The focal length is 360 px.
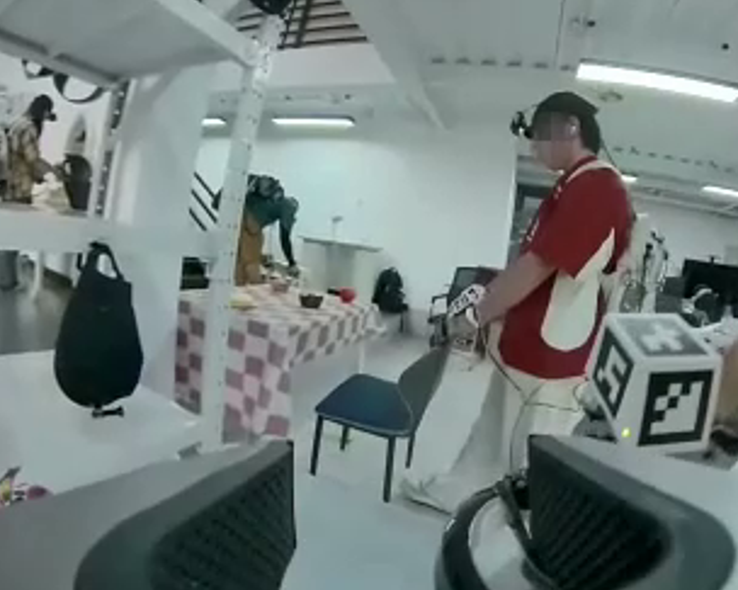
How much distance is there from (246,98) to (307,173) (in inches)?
165.30

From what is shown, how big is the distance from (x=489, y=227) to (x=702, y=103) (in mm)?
2629

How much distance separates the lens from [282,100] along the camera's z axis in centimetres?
442.9

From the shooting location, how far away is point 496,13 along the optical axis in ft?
7.043

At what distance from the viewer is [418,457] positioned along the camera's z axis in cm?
193.7

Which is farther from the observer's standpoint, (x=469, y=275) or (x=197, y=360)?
(x=469, y=275)

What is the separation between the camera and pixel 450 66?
3.055 meters

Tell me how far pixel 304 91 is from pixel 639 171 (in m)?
4.335

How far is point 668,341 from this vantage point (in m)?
0.199

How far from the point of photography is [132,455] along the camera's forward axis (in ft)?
2.001

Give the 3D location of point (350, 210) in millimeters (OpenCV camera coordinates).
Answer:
(-242, -1080, 4585)

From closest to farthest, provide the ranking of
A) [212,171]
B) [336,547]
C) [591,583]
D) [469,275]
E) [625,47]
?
[591,583] < [336,547] < [625,47] < [469,275] < [212,171]

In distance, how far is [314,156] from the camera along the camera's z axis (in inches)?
184.23

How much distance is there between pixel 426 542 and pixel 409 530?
0.291 feet

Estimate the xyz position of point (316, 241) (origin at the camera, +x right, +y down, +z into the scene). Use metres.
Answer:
(-0.635, -0.639, 4.377)

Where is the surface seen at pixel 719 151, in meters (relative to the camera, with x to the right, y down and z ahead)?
(4.086, -1.618, 2.974)

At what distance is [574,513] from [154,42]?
0.972 meters

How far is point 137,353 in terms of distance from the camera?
0.546m

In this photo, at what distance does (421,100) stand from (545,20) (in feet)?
5.366

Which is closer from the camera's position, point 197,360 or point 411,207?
point 197,360

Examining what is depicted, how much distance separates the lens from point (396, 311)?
4455 mm

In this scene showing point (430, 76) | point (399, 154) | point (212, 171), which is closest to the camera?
point (430, 76)

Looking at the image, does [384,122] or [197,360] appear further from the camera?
[384,122]
